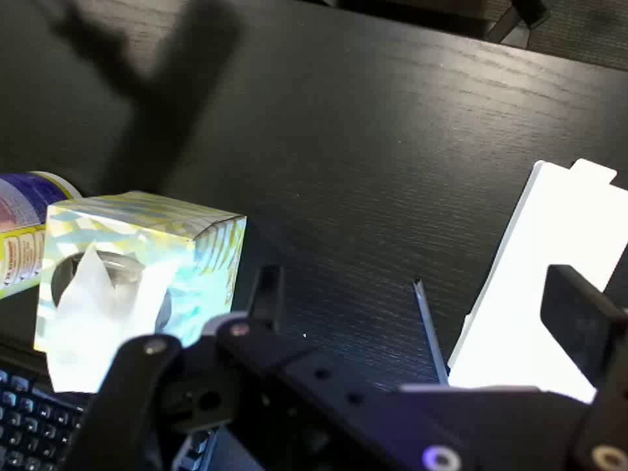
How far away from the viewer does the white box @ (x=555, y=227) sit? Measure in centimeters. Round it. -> Approx. 42 cm
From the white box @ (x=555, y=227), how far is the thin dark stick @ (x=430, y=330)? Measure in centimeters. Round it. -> Approx. 15 cm
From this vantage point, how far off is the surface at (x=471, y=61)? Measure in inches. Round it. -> Approx. 16 in
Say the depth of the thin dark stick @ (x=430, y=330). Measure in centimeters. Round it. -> Approx. 45 cm
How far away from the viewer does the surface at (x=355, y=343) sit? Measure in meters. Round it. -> Approx. 0.47 m
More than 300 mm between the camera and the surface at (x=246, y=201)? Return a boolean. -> True
